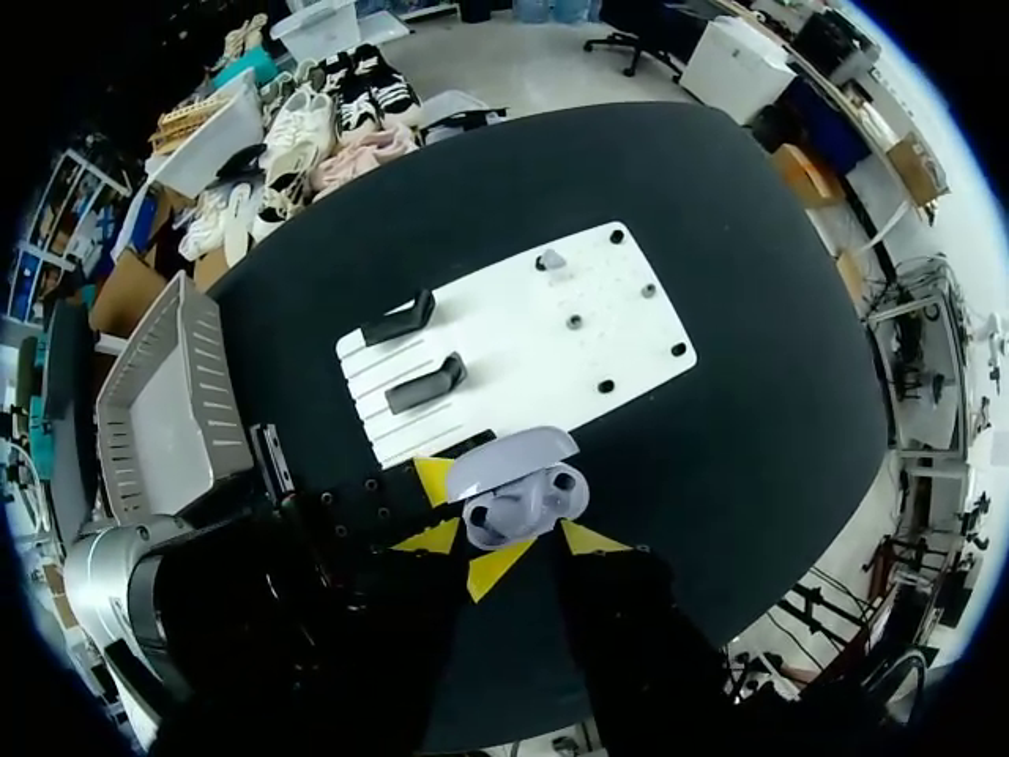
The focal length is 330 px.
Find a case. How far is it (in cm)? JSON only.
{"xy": [513, 473], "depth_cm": 10.3}
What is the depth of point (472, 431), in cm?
27.0
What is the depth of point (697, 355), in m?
0.284
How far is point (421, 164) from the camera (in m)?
0.298
